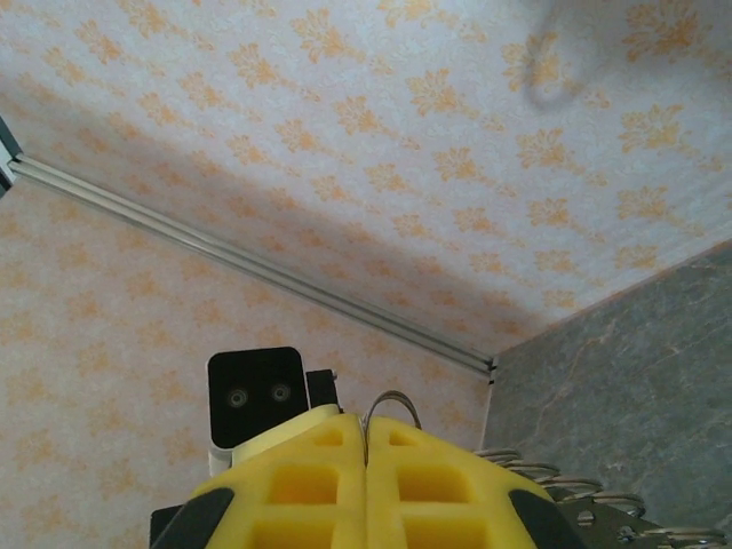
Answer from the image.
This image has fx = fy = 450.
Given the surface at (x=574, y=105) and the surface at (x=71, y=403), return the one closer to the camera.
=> the surface at (x=574, y=105)
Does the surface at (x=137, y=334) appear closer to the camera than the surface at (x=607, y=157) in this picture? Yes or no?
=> no
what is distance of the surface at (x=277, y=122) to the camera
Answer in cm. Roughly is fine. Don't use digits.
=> fifty-four centimetres
